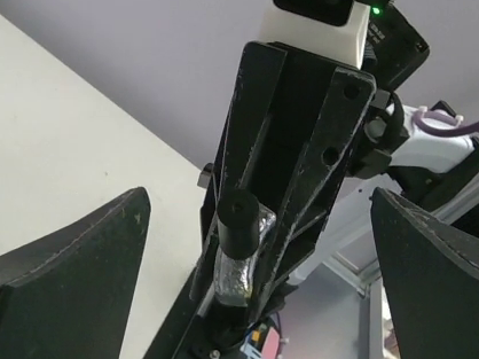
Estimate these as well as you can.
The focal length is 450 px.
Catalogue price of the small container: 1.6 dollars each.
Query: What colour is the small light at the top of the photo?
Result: The small light is green.
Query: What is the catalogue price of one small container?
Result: 1.6 dollars
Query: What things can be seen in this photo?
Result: The photo shows a small clear container with a black cap, black gripper parts, a black and white robot arm with a small green light, a purple cable, a pale flat surface and a grey background.
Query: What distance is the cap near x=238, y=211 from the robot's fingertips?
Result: 0.008 m
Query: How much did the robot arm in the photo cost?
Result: I can't tell from the photo how much the robot arm cost.
